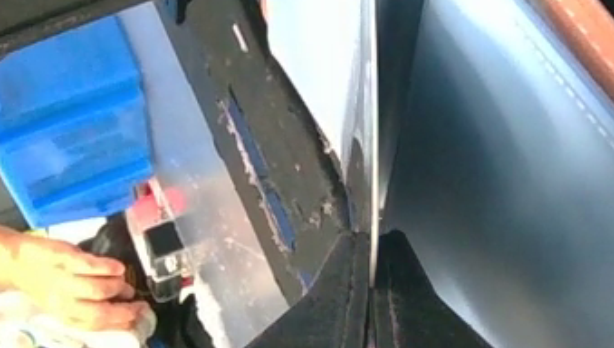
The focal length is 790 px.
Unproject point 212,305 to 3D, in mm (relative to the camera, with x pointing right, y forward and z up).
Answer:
(-80, 705, -114)

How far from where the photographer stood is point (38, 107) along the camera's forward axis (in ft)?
1.78

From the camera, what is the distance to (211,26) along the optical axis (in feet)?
1.07

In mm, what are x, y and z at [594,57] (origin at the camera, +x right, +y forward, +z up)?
(36, 95, 15)

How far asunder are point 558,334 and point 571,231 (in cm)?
2.1

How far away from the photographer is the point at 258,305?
46.6cm

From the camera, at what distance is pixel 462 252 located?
0.14 meters

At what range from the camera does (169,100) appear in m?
0.50

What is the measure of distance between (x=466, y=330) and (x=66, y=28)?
0.388 feet

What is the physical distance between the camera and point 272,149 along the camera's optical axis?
1.007 ft

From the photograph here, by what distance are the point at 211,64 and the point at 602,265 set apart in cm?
25.9

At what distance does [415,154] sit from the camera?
0.474ft

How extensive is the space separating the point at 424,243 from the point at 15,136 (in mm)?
444

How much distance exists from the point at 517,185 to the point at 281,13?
97mm

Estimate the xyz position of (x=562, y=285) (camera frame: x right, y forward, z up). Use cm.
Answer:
(3.8, 11.5, -1.7)

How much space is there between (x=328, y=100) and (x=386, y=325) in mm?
94

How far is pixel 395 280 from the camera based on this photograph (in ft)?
0.37

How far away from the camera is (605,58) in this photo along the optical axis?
0.307 ft
